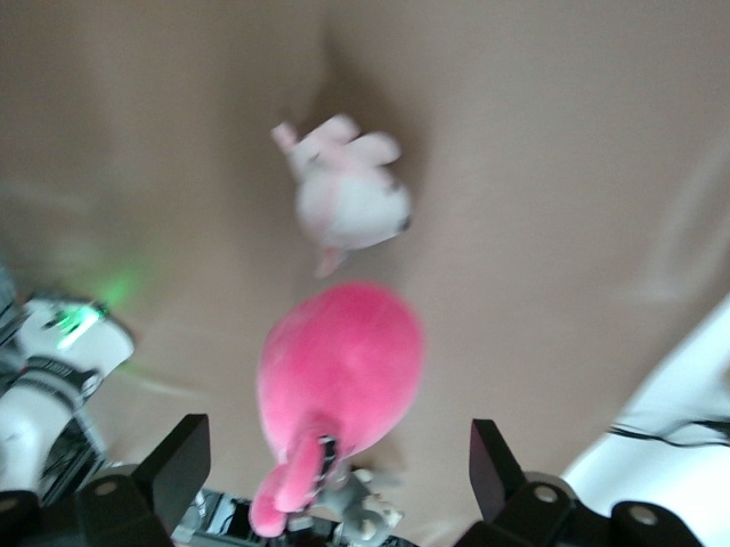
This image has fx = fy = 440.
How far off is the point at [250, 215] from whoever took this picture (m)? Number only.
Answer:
0.653
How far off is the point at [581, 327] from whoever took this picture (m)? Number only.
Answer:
0.678
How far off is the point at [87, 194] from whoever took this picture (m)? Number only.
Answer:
0.682
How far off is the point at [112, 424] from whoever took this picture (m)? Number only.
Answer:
1.214
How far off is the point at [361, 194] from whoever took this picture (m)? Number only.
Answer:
0.471
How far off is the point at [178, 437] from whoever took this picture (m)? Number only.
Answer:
0.133
